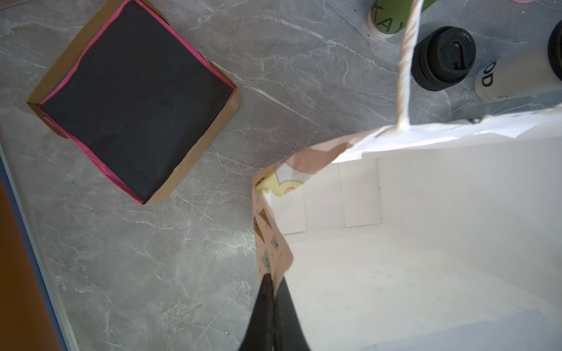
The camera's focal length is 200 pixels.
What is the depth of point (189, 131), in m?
0.289
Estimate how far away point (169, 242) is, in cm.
33.1
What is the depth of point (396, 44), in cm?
34.9
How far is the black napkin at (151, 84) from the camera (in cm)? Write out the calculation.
True size ≈ 19.3 cm
Edge pixels: (92, 151), (186, 47)
Apparent size = √((186 − 92)² + (151 − 47)²) = 140 px
Depth = focal length × true size ÷ apparent size = 200 × 19.3 ÷ 140 = 27.6 cm
